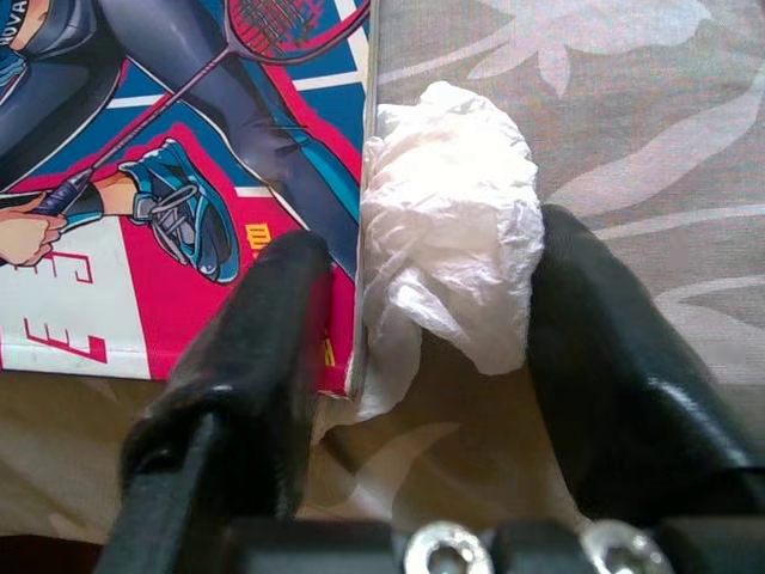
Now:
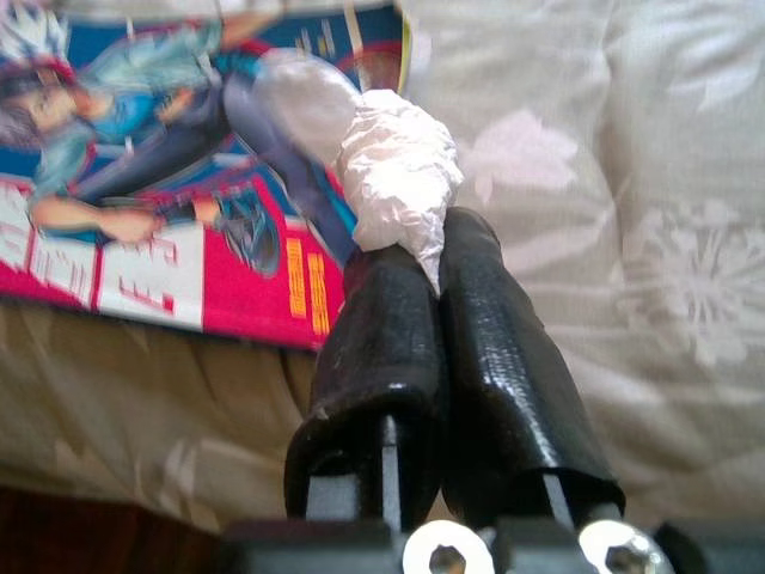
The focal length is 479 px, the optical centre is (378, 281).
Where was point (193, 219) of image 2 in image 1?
[101, 213]
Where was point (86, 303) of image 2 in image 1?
out of view
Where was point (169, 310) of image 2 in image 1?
[101, 358]
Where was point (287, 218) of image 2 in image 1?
[240, 188]
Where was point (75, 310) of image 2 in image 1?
out of view
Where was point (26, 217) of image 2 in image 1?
out of view
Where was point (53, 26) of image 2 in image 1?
out of view
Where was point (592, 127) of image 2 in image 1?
out of view
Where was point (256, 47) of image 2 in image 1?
out of view
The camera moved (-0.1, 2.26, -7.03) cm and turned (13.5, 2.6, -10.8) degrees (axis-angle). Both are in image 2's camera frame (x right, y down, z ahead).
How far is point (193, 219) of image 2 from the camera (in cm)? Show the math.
Same point in image 1: (101, 213)
Lens distortion: small
Corrected for the turn = (101, 213) rotated by (-13.5, -2.6, 10.8) degrees = (84, 272)
Parallax in x = 84 - 193 = -109 px
Pixels from centre = 84 - 378 = -294 px
Depth = (focal length * move right - pixels from centre * move ahead) / parallax = (479 * (-0.1) - (-294) * (-7.03)) / (-109) = (-47.9 - 2066.82) / (-109) = -2114.72 / (-109) = 19.4 cm
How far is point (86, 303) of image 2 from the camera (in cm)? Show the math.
Same point in image 1: out of view, so can't triangulate
Depth by eye ≈ 18.8 cm
